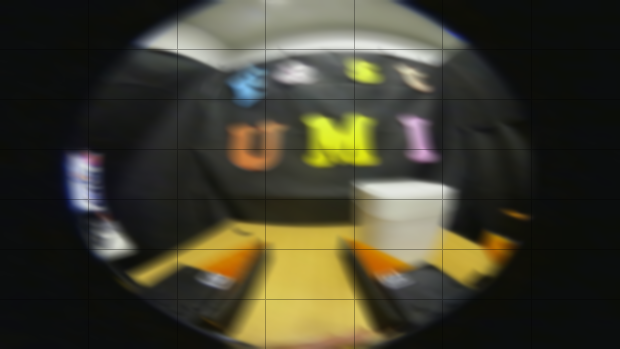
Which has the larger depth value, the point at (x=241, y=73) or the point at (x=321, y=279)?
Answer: That would be the point at (x=241, y=73).
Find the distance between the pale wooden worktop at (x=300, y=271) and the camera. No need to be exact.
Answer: 35 cm.
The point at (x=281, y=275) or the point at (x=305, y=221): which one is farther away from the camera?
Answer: The point at (x=305, y=221) is farther.
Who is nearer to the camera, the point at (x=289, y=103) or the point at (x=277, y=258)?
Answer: The point at (x=277, y=258) is nearer.
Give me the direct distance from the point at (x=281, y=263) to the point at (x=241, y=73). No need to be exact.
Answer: ~119 cm
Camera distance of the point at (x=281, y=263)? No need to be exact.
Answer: The point at (x=281, y=263) sits about 38 cm away.
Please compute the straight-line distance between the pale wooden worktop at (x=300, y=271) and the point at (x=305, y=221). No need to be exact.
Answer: About 37 cm.
